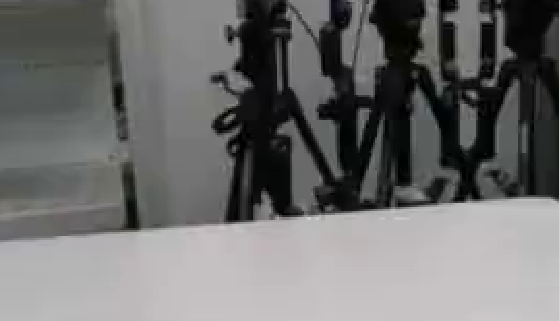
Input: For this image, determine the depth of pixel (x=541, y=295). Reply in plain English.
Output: Pixel (x=541, y=295) sits about 50 centimetres away.
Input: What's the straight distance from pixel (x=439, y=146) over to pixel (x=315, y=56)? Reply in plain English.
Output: 41 centimetres or so.
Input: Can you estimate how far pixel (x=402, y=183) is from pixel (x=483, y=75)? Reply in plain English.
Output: Best guess: 34 centimetres.
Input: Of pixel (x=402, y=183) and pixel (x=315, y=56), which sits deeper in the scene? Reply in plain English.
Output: The farther one is pixel (x=315, y=56).
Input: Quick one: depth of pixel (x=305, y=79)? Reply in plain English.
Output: It's roughly 167 centimetres from the lens.
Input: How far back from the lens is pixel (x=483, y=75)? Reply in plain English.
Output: Around 149 centimetres.
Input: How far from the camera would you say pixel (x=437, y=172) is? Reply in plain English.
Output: Around 147 centimetres.
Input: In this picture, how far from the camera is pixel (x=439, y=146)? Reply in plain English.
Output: Approximately 144 centimetres.
